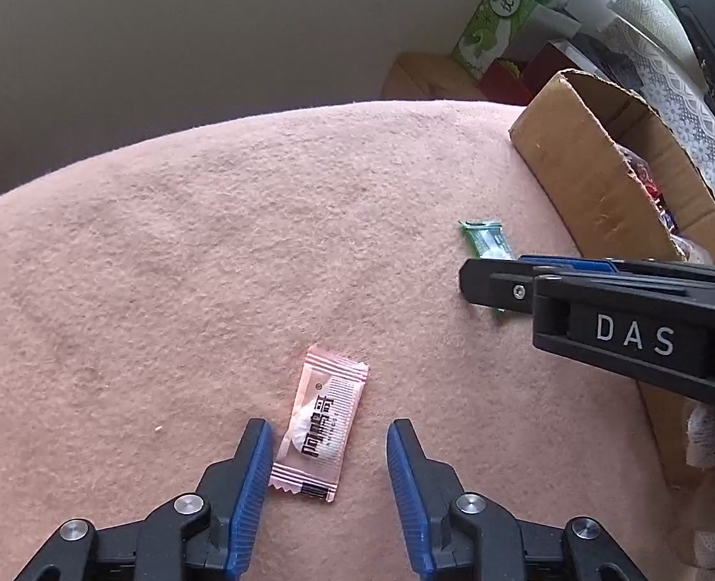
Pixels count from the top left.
What's the distance to the pink felt-covered bench at (146, 263) from the camera position?
A. 129 mm B. 198 mm
Answer:
A.
Measured from the camera, is pixel (180, 379) farther than pixel (653, 188)?
A. Yes B. No
Answer:
B.
How far back from the lens is pixel (532, 192)?
A. 40 mm B. 70 mm C. 123 mm D. 216 mm
Answer:
D.
What distance separates pixel (653, 188) from pixel (199, 141)?
A. 272 mm B. 581 mm
Answer:
A.
What depth would a depth sensor at the camera report for pixel (566, 314)?
A. 43 mm B. 89 mm
Answer:
B.
Find the real distance, not the image one, between the pink felt-covered bench at (146, 263) and pixel (468, 237).
A. 93 mm B. 140 mm
Answer:
B.
